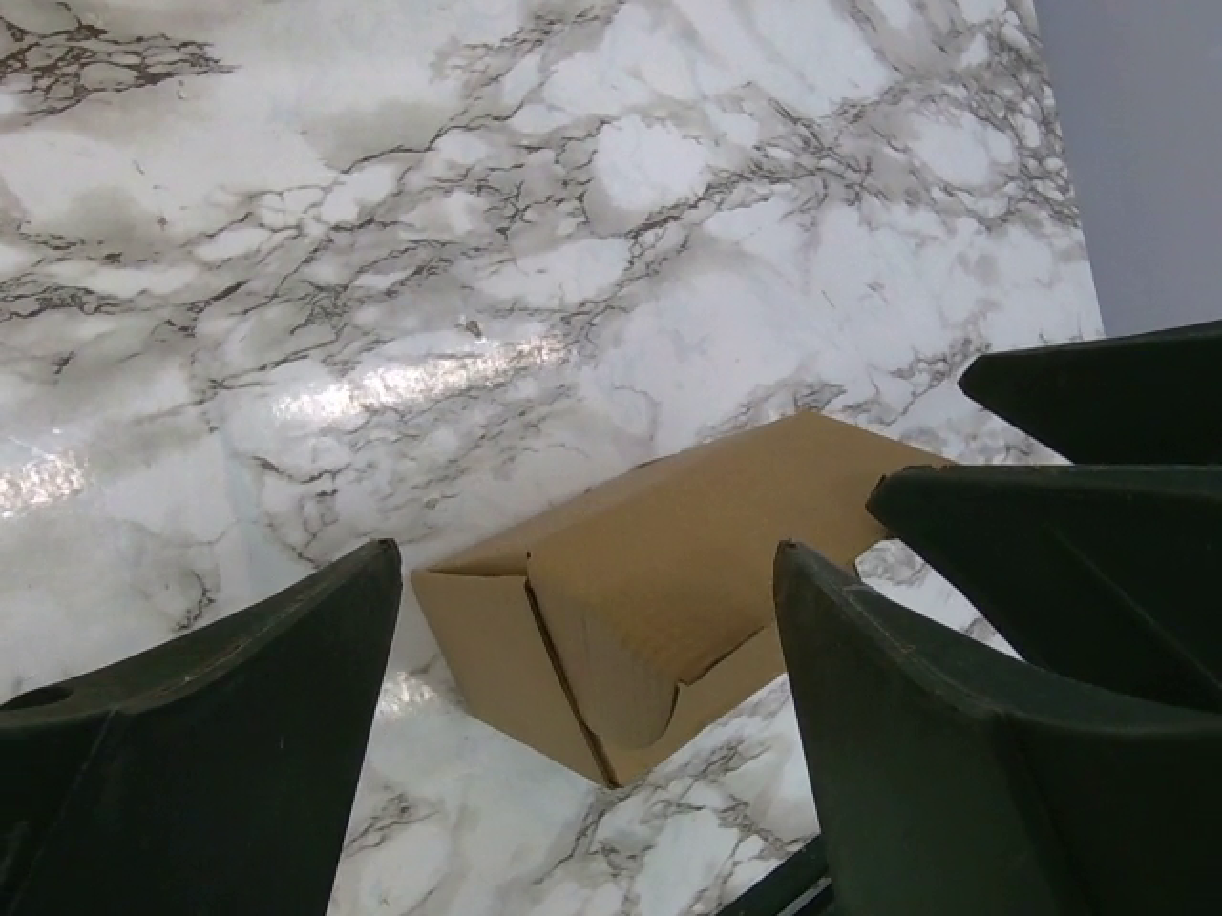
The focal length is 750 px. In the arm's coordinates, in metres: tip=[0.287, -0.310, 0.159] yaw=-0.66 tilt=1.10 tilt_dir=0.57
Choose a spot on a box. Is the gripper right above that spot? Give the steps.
Box: pixel (608, 624)
Spot straight below the gripper: (386, 561)
Gap right in the picture ≈ 0.012 m
Gap up in the picture ≈ -0.014 m
Picture right, in the arm's axes = (cos(yaw), sin(yaw)) = (cos(-0.66), sin(-0.66)) = (0.790, -0.613)
Picture up, in the arm's axes = (-sin(yaw), cos(yaw)) = (0.613, 0.790)
Move = gap right × picture right + gap up × picture up = 0.012 × (0.790, -0.613) + (-0.014) × (0.613, 0.790) = (0.001, -0.018) m
New position = tip + move = (0.287, -0.310) + (0.001, -0.018) = (0.288, -0.328) m
Distance to move = √(0.001² + (-0.018)²) = 0.018 m
Lined up (within 0.02 m)? 0.018 < 0.02, so yes
